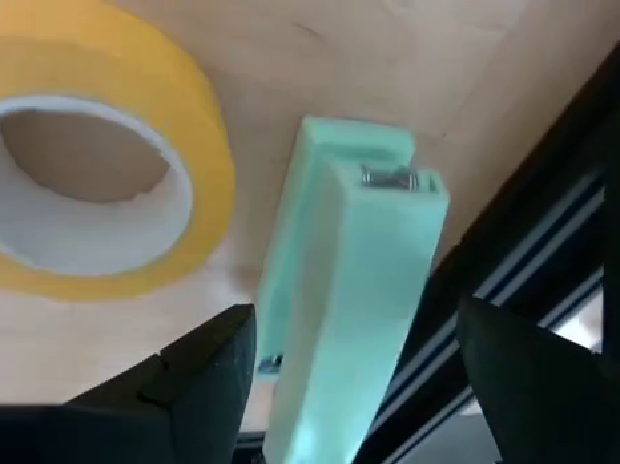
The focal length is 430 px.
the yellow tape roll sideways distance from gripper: 72 mm left.
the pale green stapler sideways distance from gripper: 3 mm left.
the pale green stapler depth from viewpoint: 103 mm.
